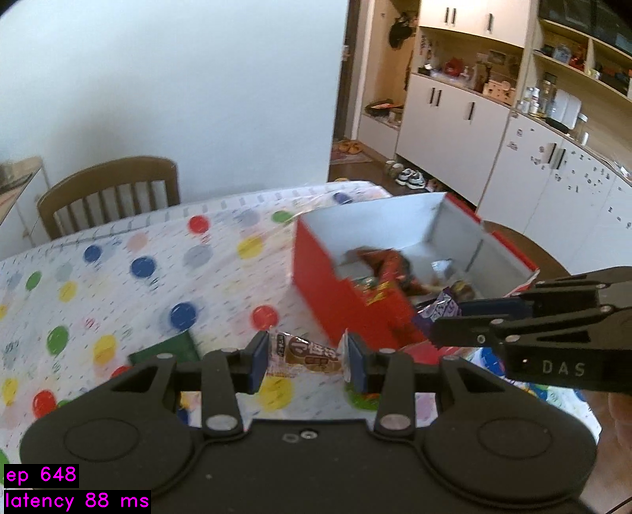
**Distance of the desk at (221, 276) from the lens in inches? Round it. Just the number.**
16

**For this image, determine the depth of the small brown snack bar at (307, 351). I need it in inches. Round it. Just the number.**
6

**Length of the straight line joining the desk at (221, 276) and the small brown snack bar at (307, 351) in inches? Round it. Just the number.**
11

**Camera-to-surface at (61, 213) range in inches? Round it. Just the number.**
24

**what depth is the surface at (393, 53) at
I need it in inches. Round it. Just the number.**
90

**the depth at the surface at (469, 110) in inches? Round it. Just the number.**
64

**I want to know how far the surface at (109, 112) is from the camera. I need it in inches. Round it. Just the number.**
30

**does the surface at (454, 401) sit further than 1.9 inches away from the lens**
yes

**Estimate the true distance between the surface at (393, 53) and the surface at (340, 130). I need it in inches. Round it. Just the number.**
41

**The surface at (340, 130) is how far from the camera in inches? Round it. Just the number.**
113

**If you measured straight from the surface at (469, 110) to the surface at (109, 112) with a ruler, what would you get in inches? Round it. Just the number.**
82

